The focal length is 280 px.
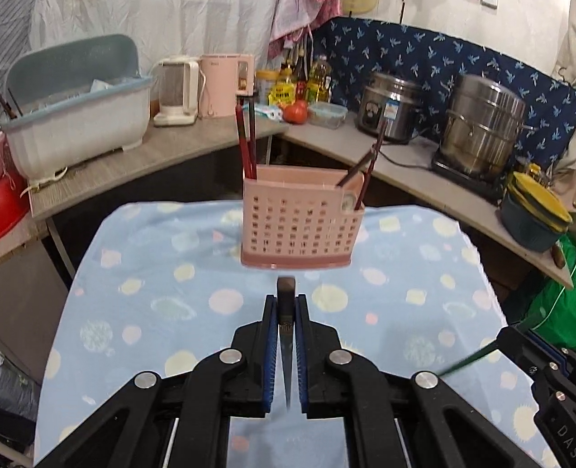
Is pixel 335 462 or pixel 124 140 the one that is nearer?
pixel 335 462

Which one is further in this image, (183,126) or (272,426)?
(183,126)

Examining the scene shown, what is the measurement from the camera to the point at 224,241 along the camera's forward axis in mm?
470

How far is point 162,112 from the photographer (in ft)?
2.62

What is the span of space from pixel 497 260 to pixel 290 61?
3.982 feet

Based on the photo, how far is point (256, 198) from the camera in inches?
14.92

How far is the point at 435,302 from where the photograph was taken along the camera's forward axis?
16.05 inches

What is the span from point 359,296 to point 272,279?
0.14 metres

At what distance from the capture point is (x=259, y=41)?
104.7cm

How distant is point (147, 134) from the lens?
0.72 meters

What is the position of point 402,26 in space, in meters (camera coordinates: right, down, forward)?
(0.523, -0.939, 0.925)

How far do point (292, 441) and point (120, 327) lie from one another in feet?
0.87

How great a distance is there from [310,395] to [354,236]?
1.293ft

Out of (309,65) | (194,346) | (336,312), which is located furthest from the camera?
(309,65)

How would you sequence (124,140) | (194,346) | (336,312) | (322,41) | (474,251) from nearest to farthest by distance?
1. (194,346)
2. (336,312)
3. (474,251)
4. (124,140)
5. (322,41)

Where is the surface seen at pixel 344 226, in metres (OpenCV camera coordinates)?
(0.087, -0.011, 0.421)

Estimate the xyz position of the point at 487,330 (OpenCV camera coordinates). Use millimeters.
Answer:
(339, 165, 364)

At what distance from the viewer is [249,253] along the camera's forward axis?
0.43 meters

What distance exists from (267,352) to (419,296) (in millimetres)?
412

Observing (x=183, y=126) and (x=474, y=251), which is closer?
(x=474, y=251)

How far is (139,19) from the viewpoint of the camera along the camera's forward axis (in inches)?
23.42

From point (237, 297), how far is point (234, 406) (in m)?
0.34

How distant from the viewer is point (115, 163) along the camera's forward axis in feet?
1.83
